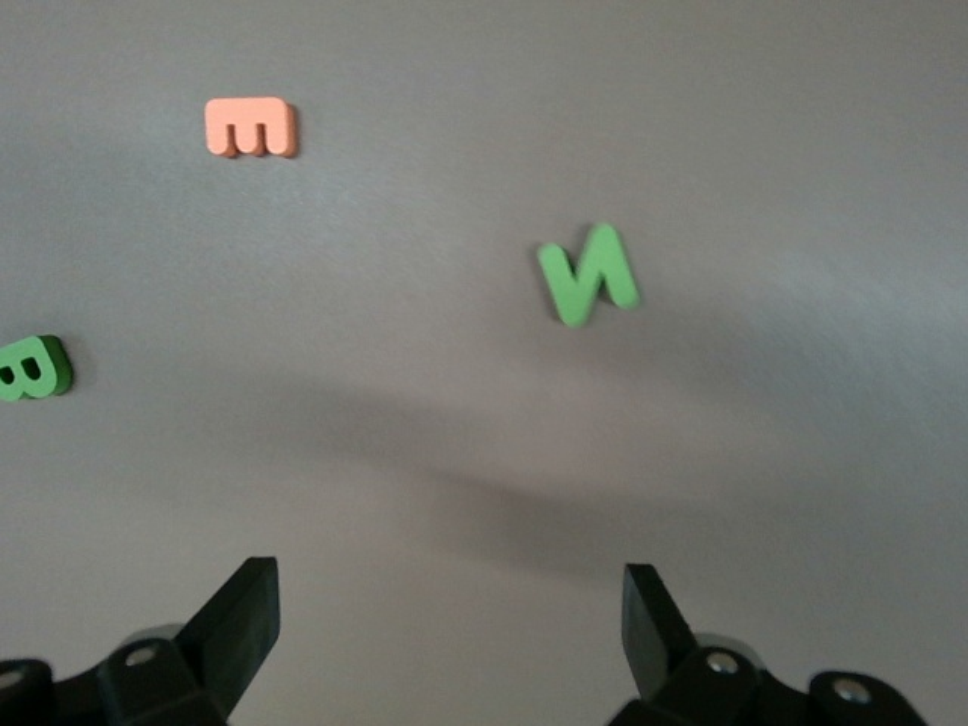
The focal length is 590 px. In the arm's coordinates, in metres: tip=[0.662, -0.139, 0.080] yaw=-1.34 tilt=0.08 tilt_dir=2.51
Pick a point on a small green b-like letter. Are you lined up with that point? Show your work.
Small green b-like letter: at (35, 366)
Where the gripper would land: (476, 489)
Error right in the picture ≈ -0.186 m
Error up in the picture ≈ 0.055 m
Picture right, in the arm's axes = (cos(yaw), sin(yaw)) = (cos(-1.34), sin(-1.34)) = (0.229, -0.973)
Picture up, in the arm's axes = (-sin(yaw), cos(yaw)) = (0.973, 0.229)
Move = error right * picture right + error up * picture up = -0.186 * (0.229, -0.973) + 0.055 * (0.973, 0.229) = (0.011, 0.194) m
Target = tip + move = (0.662, -0.139) + (0.011, 0.194) = (0.673, 0.055) m
Length of the move = sqrt(0.011^2 + 0.194^2) = 0.194 m
Lined up (within 0.02 m)? 0.194 >= 0.02, so no
